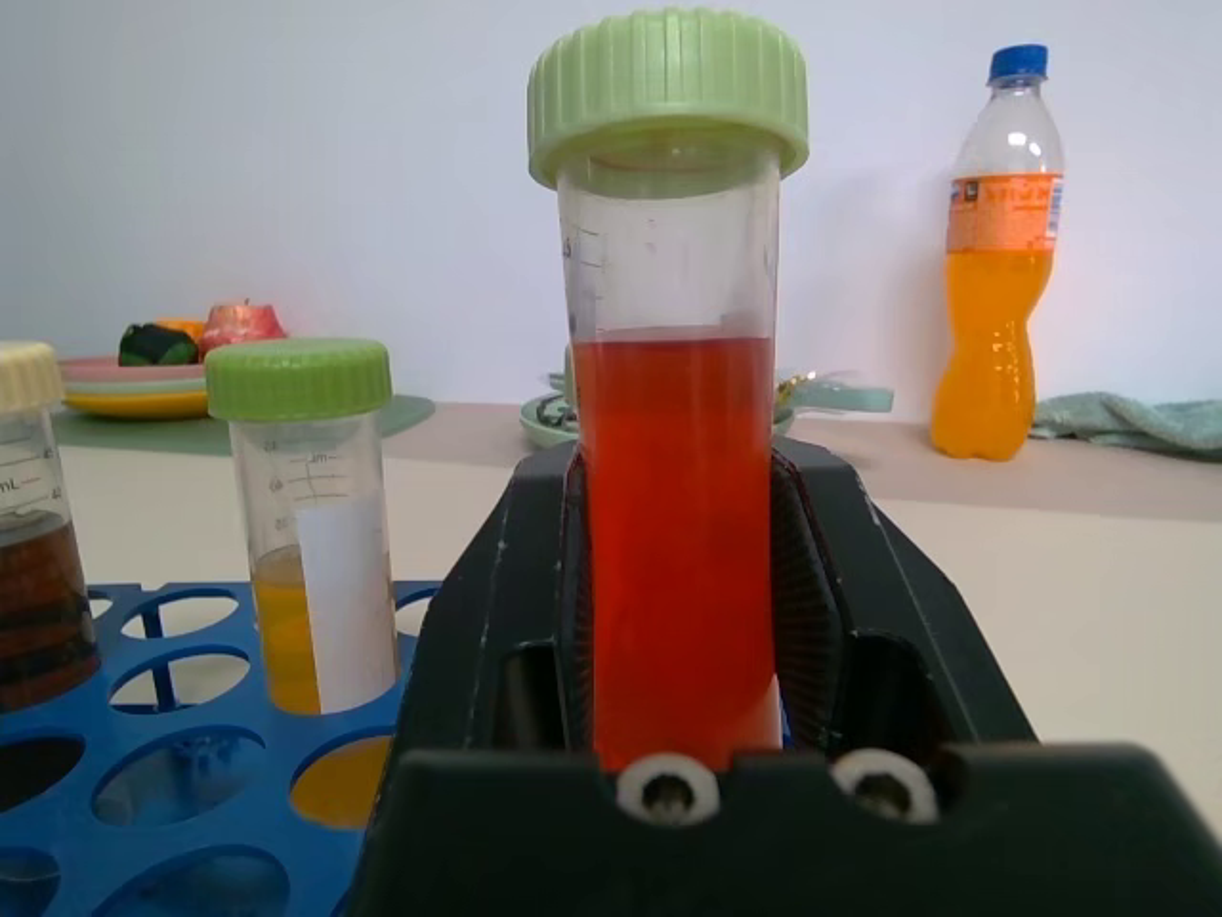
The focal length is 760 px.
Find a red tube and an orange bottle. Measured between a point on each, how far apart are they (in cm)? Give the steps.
Red tube: at (671, 514), depth ≈ 8.4 cm
Orange bottle: at (997, 260), depth ≈ 46.3 cm
Difference in the image plane ≈ 26.5 cm
Depth difference = 46.3 − 8.4 = 37.9 cm
Straight-line distance = √(difference in the image plane² + depth difference²) = √(26.5² + 37.9²) = 46.2 cm
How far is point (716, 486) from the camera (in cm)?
8.4
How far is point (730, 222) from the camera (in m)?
0.08
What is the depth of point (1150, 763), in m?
0.06
